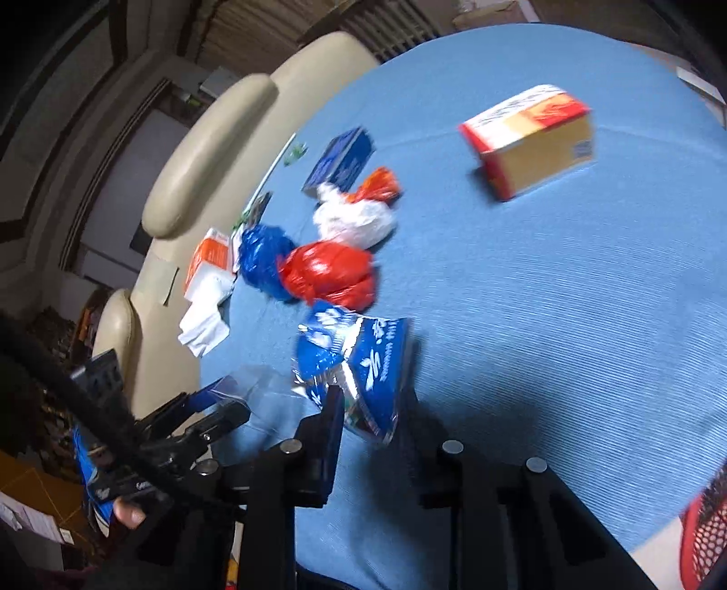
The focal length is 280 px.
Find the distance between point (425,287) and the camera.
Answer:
approximately 18.5 cm
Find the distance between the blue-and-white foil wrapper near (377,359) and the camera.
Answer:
approximately 13.5 cm
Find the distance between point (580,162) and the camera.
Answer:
approximately 12.2 cm
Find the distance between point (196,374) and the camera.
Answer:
approximately 67.4 cm
